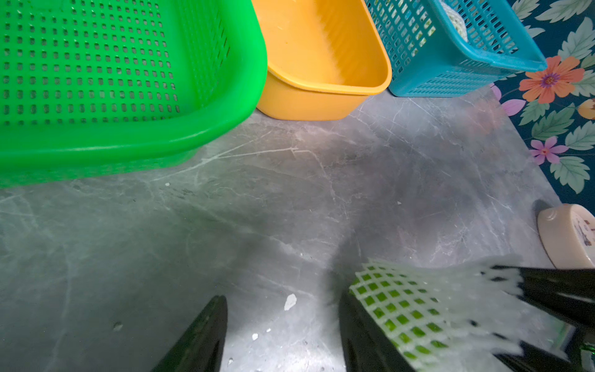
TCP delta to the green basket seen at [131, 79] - left 13.6 centimetres, up 8.5 centimetres, forward 13.9 centimetres
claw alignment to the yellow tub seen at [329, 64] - right 5.9 centimetres, up 10.1 centimetres
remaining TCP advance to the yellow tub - 27.1 centimetres
